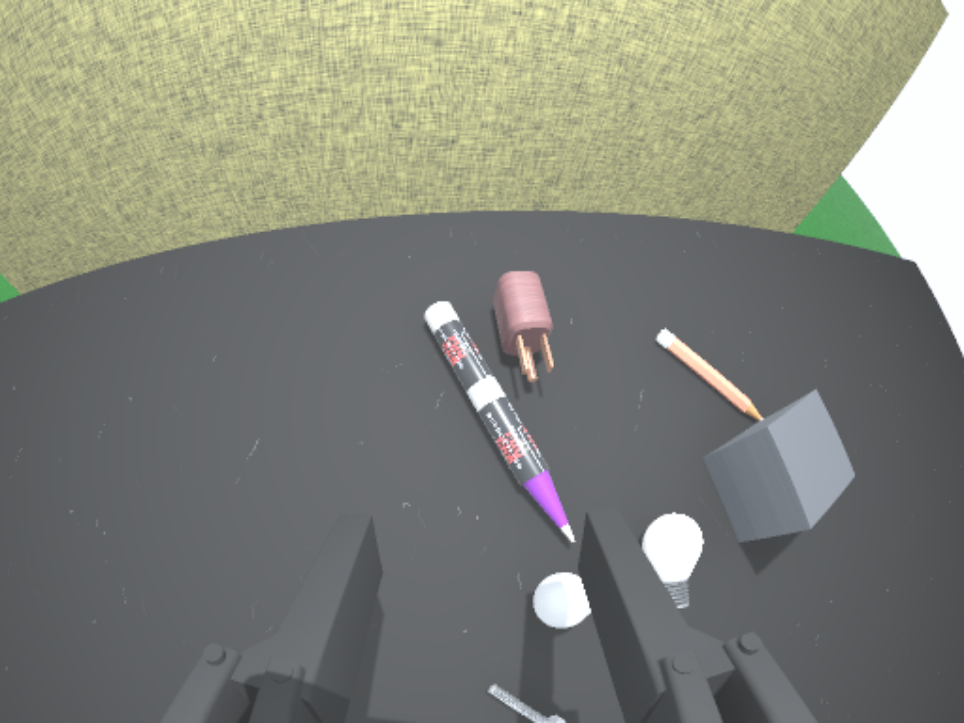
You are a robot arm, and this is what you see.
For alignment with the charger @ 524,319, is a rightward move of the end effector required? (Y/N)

Y

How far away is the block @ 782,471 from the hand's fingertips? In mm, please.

I'd put it at 148 millimeters.

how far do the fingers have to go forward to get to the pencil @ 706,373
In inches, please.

That'd be 4.7 inches.

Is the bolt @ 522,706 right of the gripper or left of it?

Confirmed: right.

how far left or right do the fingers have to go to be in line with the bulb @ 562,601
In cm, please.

Something like 3.3 centimeters to the right.

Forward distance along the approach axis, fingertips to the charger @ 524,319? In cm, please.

Close to 9.7 centimeters.

